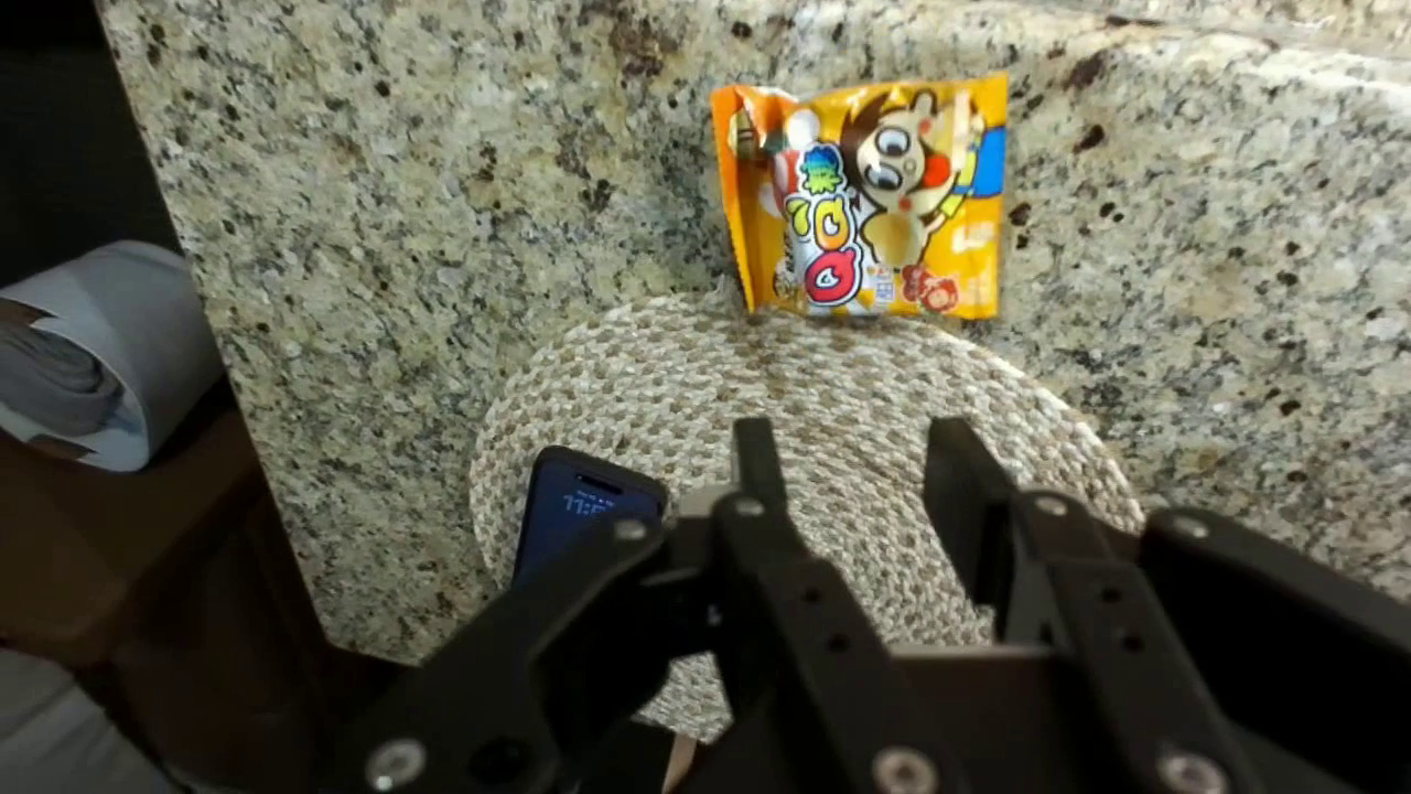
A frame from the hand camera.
Operator: How wide do my fingers need to spread to hold the small flat orange-yellow sachet?
Robot: 4.1 inches
Operator: Where along the depth axis is the round beige woven mat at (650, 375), counting from the camera?
Robot: 15.8 inches
